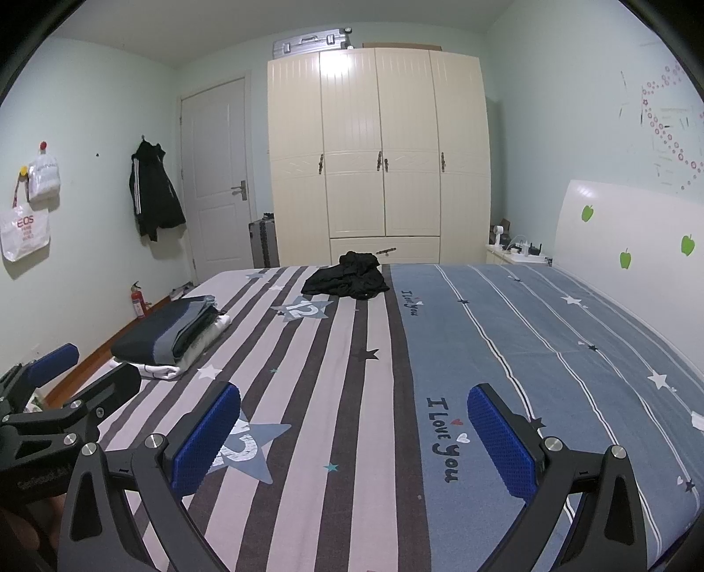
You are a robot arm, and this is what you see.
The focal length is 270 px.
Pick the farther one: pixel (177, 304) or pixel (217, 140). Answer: pixel (217, 140)
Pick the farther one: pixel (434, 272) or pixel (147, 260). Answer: pixel (147, 260)
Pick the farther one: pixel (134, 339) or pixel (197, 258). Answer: pixel (197, 258)
